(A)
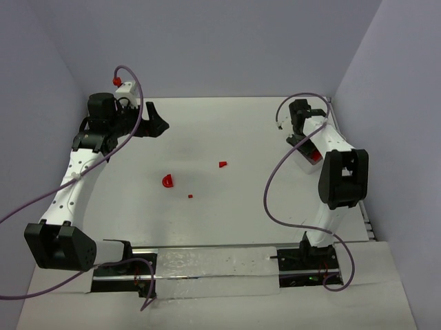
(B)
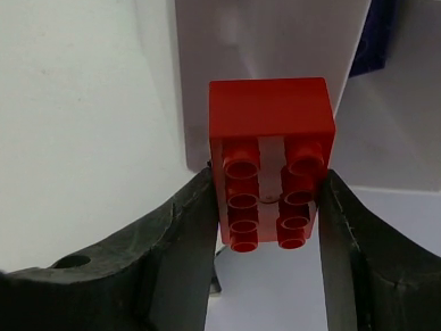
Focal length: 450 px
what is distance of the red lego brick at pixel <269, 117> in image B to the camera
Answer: 11.3 cm
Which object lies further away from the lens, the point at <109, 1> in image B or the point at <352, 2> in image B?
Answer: the point at <109, 1> in image B
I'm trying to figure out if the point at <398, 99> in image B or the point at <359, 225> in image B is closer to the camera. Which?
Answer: the point at <359, 225> in image B
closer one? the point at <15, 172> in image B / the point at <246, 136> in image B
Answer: the point at <246, 136> in image B
